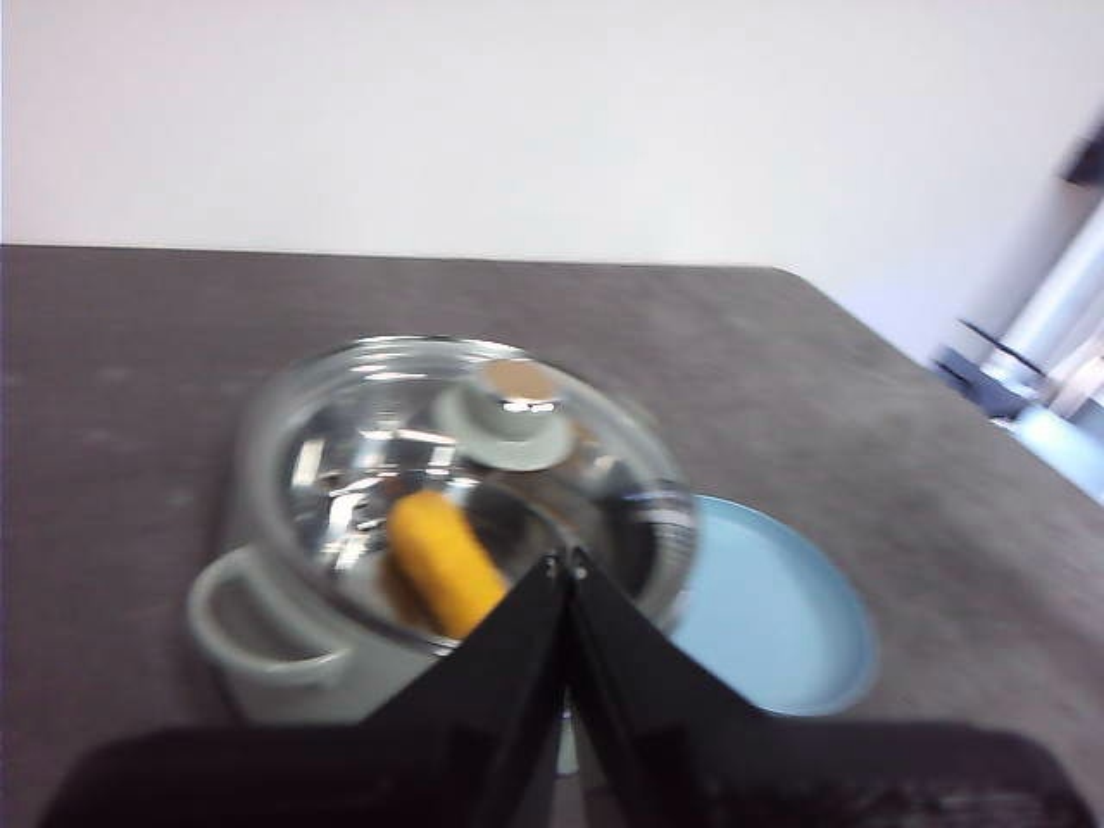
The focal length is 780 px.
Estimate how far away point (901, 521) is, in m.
0.744
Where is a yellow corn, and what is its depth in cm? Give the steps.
Location: (444, 559)
Opposite edges: (409, 586), (475, 534)
Apparent span = √((475 − 409)² + (586 − 534)²) = 84 px
Actual span ≈ 4.9 cm
Distance from the camera = focal length × actual span ÷ apparent span = 780 × 4.9 ÷ 84 = 45.5 cm
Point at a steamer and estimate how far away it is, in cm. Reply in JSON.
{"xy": [345, 466], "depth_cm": 45.6}
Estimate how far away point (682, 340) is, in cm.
92.0
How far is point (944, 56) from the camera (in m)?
1.107
